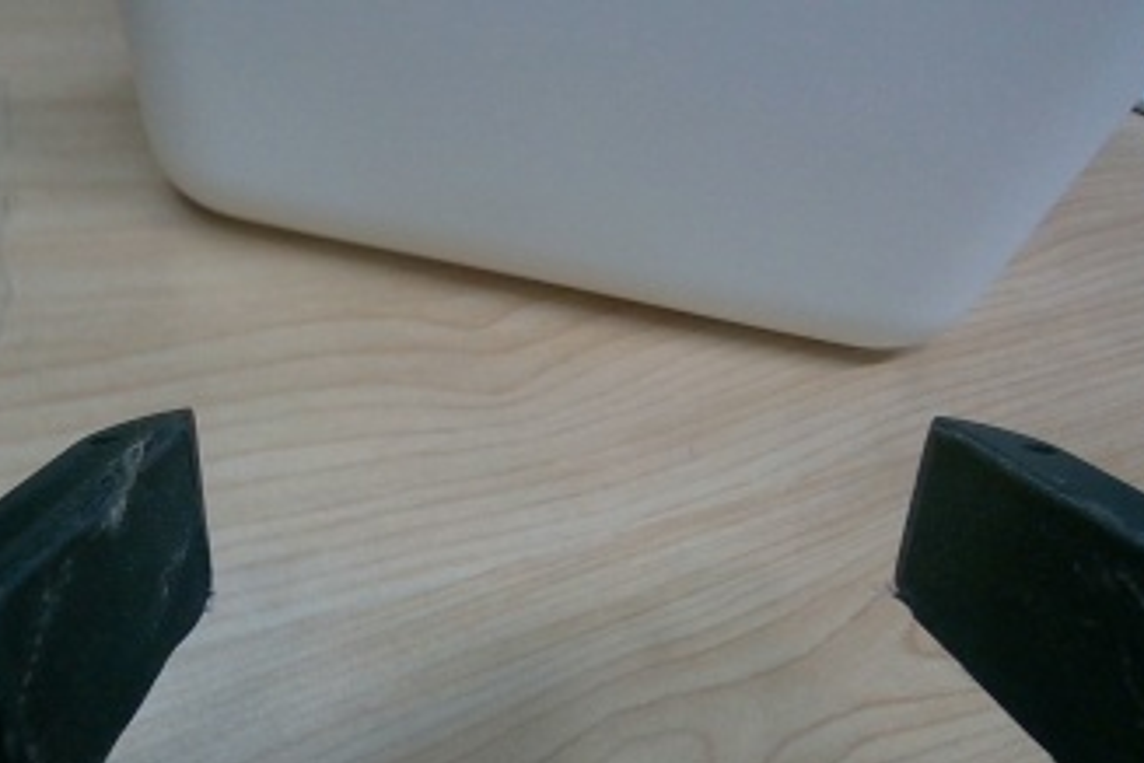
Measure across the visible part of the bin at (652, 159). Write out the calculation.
Physical size ≈ 22.8 cm
Opposite edges: (169, 175), (1075, 175)
Size in pixels = 1075 - 169 = 906 px
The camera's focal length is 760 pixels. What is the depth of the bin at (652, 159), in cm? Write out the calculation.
Depth = focal length * physical size / size in pixels = 760 * 22.8 / 906 = 19.1 cm
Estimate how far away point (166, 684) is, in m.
0.13
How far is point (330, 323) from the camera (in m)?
0.20
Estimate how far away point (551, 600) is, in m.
0.15
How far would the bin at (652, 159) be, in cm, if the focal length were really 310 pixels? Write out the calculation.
Depth = focal length * physical size / size in pixels = 310 * 22.8 / 906 = 7.8 cm
